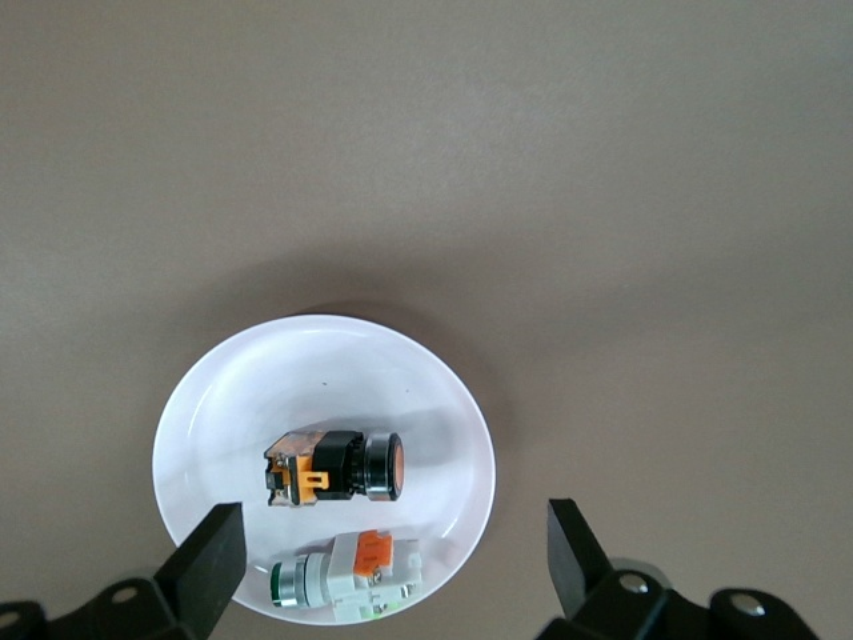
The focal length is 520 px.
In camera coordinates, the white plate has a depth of 0.28 m.
